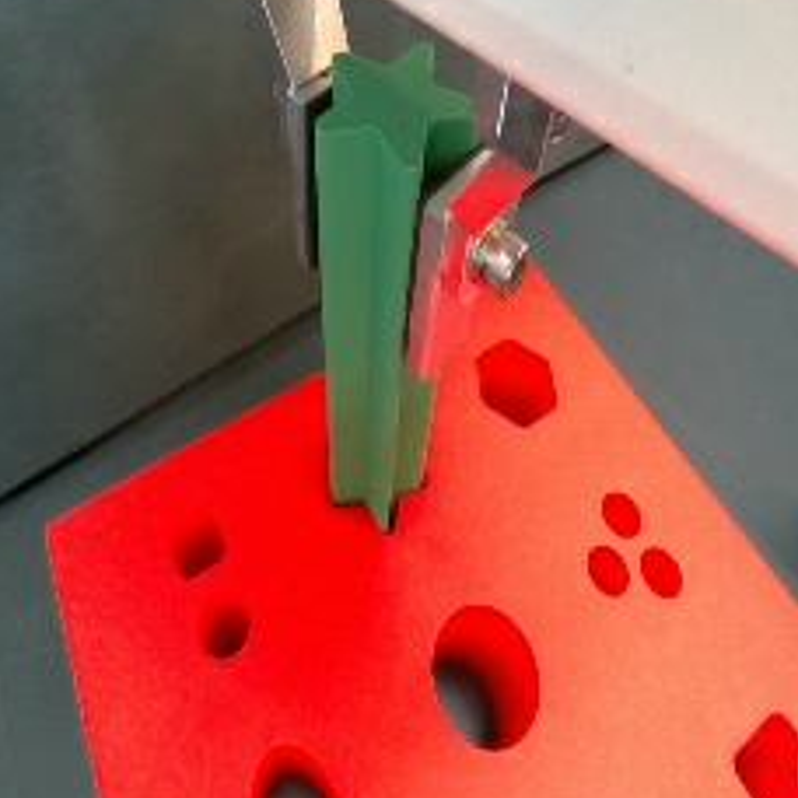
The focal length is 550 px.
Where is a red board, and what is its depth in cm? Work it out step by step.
Pixel: (232, 631)
Opposite edges: (54, 558), (757, 558)
Size in the image = 757 - 54 = 703 px
Physical size: about 25.8 cm
Depth = focal length * physical size / size in the image = 550 * 25.8 / 703 = 20.2 cm
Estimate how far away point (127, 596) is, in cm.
18.8
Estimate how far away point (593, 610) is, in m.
0.192
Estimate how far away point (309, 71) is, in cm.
12.2
